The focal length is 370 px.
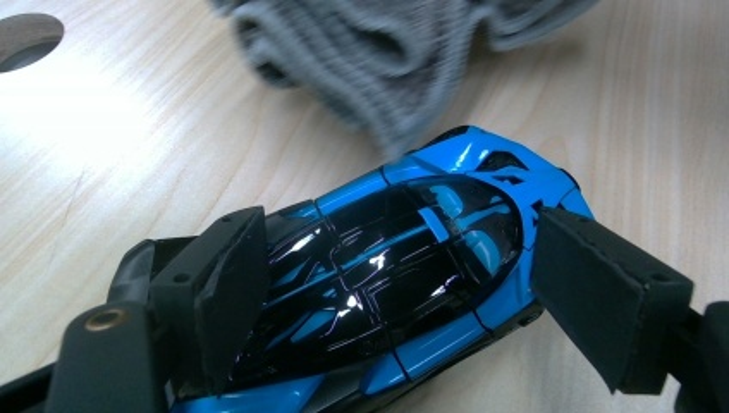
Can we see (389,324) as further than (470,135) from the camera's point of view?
No

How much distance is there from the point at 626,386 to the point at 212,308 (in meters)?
0.07

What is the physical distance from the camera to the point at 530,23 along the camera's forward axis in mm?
160

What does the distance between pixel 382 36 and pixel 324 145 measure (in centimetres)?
5.2

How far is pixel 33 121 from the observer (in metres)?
0.17

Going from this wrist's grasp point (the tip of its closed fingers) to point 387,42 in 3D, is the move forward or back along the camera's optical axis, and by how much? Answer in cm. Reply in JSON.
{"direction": "forward", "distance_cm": 2.0}

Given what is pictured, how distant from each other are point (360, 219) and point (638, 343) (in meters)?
0.06

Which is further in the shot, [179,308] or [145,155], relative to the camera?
[145,155]

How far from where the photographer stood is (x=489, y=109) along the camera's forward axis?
6.83 inches

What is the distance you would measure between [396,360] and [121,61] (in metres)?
0.20

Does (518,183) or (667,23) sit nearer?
(518,183)

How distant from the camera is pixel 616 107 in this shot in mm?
174

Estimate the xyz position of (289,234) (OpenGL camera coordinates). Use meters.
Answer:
(-0.020, -0.007, -0.098)

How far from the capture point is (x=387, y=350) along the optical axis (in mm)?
87

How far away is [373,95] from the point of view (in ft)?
0.43

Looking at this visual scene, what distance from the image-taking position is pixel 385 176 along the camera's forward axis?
0.13 m

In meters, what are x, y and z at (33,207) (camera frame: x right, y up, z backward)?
(-0.133, 0.000, -0.149)

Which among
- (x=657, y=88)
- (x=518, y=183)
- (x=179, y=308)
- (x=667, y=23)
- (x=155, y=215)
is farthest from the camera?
(x=667, y=23)

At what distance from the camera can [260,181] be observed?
6.10 inches

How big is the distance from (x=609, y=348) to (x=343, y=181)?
0.11m

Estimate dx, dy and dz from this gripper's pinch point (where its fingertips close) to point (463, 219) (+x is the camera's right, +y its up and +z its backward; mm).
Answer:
(21, 3, -4)

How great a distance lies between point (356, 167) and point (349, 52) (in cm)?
4.6

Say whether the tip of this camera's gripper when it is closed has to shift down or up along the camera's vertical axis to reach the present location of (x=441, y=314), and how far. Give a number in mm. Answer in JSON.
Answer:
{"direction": "down", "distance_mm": 23}

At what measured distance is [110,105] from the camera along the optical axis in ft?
0.58

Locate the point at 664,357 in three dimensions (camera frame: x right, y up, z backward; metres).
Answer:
(0.052, -0.026, -0.064)

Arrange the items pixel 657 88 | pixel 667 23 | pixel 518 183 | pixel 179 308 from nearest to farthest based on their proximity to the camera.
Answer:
pixel 179 308 → pixel 518 183 → pixel 657 88 → pixel 667 23

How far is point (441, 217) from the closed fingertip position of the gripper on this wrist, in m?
0.01
